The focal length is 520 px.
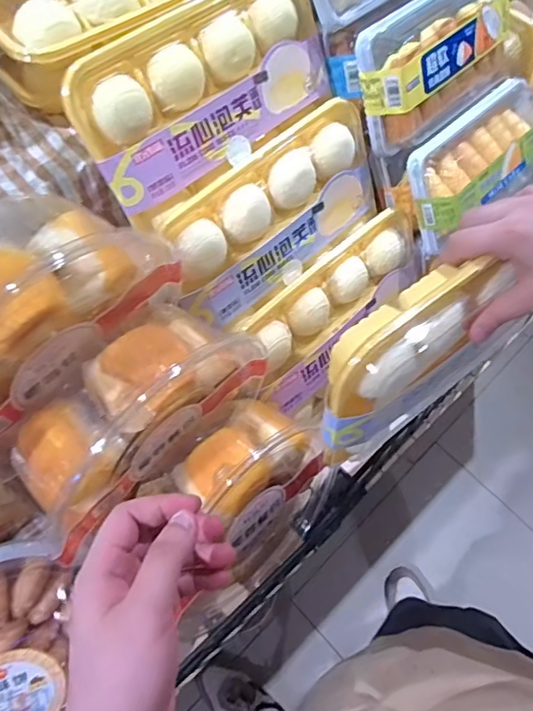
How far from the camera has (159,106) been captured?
478 mm

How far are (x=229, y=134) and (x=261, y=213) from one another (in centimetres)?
8.2

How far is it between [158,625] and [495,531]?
1425mm

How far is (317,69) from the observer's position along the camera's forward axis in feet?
1.794

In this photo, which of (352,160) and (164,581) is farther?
(352,160)

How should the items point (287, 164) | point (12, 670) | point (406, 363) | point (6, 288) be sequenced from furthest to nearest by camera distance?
point (287, 164), point (12, 670), point (406, 363), point (6, 288)

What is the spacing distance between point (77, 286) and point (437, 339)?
0.863ft

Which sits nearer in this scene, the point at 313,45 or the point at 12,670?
the point at 12,670

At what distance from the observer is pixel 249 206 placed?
49.7 cm

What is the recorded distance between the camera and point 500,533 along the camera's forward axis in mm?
1449

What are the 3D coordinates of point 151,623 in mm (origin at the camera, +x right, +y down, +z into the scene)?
(-55, 127, 253)

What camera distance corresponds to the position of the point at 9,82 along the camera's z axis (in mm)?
485

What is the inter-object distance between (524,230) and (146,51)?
35.8 centimetres

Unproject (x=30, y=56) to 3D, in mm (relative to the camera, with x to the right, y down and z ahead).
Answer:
(-205, -260, 451)

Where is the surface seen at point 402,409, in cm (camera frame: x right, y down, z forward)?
(11.2, 4.4, 43.3)

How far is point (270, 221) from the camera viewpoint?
1.760 ft

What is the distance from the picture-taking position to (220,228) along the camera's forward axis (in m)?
0.507

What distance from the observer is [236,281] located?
20.59 inches

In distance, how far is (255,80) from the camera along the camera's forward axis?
0.504 m

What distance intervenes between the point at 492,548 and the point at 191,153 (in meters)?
1.370

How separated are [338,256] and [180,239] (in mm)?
198

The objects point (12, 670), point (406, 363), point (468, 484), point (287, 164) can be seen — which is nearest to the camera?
point (406, 363)

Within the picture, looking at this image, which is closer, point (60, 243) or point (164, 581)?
point (164, 581)
